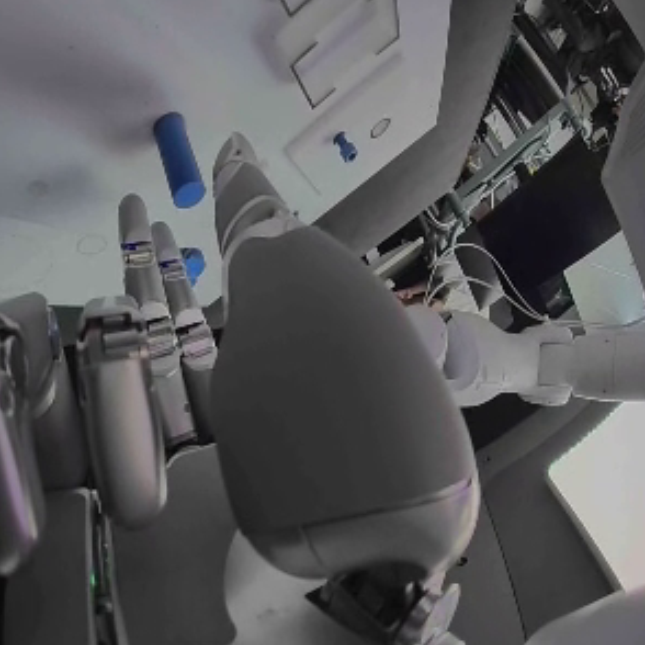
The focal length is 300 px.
Roughly how far is the spot at pixel <115, 246> from the spot at pixel <53, 207> in the actual scene? In centimeters, please.
Answer: About 7.2 cm.
How much more remote from the camera is the spot at pixel <115, 246> than the spot at pixel <187, 115>? In centimeters, please.
Answer: About 5.3 cm.
which is nearer, the spot at pixel <183, 132> or the spot at pixel <453, 354>
Answer: The spot at pixel <183, 132>.
How far is the spot at pixel <453, 354> from the spot at pixel <183, 132>? In centimeters, please.
Answer: About 39.0 cm.
Give me the difference in range between the spot at pixel <514, 224> and the spot at pixel <53, 207>, the first being farther. In centimeters, please.
Answer: About 116.2 cm.
Compute the depth of the spot at pixel <156, 104> in camera coordinates. In centimeters, please.
Answer: About 11.1 cm.
